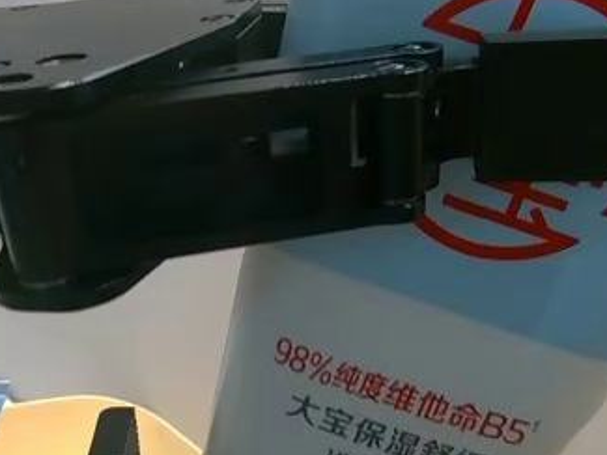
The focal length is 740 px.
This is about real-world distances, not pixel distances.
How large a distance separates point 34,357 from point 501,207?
57.5 cm

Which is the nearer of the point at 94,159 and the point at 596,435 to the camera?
the point at 94,159

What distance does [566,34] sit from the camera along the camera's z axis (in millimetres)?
85

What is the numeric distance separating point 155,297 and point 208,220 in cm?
45.2

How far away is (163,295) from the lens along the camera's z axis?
0.519 m

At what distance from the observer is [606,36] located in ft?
0.274

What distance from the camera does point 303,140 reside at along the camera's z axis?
0.082 metres

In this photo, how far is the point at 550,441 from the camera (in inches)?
4.79

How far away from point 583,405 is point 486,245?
0.031 meters

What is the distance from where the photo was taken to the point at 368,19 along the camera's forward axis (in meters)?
0.090

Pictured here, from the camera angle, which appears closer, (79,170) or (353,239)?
(79,170)

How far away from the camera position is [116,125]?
77 millimetres

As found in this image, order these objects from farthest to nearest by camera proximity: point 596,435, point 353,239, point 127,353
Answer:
1. point 127,353
2. point 596,435
3. point 353,239

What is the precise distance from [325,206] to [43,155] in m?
0.032

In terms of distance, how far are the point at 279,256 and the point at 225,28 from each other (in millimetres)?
31

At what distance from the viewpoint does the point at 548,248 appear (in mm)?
96

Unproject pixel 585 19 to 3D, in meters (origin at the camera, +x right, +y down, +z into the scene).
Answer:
(0.031, -0.023, 0.086)

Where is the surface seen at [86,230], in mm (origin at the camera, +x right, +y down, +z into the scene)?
(-24, 0, 80)

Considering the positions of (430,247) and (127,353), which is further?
(127,353)

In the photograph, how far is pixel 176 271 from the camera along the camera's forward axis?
513 millimetres

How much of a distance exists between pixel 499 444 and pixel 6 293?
3.20 inches

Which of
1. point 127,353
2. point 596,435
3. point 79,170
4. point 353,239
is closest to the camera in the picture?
point 79,170

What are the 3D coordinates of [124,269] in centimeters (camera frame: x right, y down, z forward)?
(-2.1, 0.5, 8.4)
